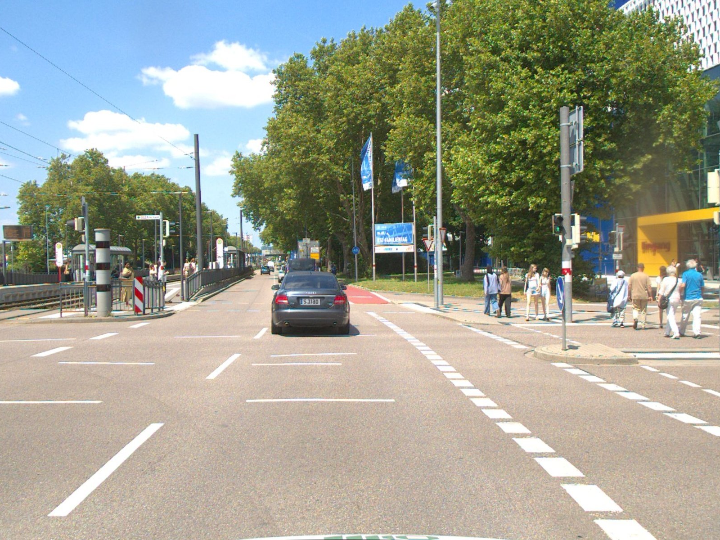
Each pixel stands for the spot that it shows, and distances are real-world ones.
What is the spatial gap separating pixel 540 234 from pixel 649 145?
678cm

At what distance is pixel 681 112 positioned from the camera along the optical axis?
36871 mm

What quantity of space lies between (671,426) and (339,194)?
6096cm

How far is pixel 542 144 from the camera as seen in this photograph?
113 feet

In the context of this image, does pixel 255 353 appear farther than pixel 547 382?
Yes

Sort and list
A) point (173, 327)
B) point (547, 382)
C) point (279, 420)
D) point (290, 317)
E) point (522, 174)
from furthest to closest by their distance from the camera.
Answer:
1. point (522, 174)
2. point (173, 327)
3. point (290, 317)
4. point (547, 382)
5. point (279, 420)

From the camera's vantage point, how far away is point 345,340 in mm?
15392

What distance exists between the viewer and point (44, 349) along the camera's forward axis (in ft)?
43.7

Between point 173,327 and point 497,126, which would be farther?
point 497,126

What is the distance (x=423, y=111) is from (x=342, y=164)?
17.8m

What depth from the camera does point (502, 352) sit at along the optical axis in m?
13.2

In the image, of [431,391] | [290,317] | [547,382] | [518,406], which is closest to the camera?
[518,406]

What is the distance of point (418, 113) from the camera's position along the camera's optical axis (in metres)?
49.7

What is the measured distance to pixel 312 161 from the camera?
5531 cm

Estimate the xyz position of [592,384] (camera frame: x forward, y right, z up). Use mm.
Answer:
(9791, 3105, -1458)

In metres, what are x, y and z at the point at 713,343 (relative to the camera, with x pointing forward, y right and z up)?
(14.82, 7.11, -1.41)

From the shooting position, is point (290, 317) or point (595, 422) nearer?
point (595, 422)

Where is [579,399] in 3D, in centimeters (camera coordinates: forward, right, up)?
(854, 256, -144)

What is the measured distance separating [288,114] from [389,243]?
15.3 metres

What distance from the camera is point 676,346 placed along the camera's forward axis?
46.4 ft

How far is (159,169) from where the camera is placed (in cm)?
4281

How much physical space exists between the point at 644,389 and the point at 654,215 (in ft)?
189

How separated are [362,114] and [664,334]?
4226cm
